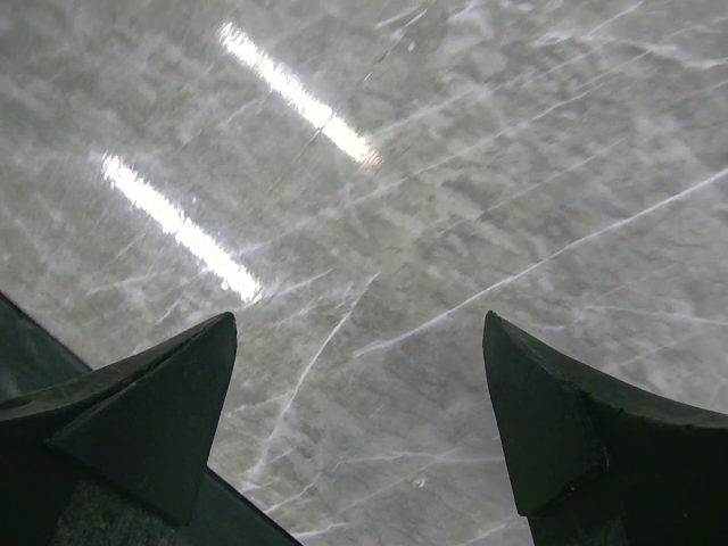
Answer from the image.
What's the distance to the point at [238, 246] from the camera position?
Answer:
24.9 cm, roughly.
Depth reading at the point at [540, 441]?
Answer:
Roughly 9.6 cm.
From this vantage point, how far off is the point at [141, 168]?
Answer:
It's roughly 24.7 cm from the lens.
Tell me the distance between the point at [390, 347] and the point at [141, 168].
Answer:
I get 17.1 cm.
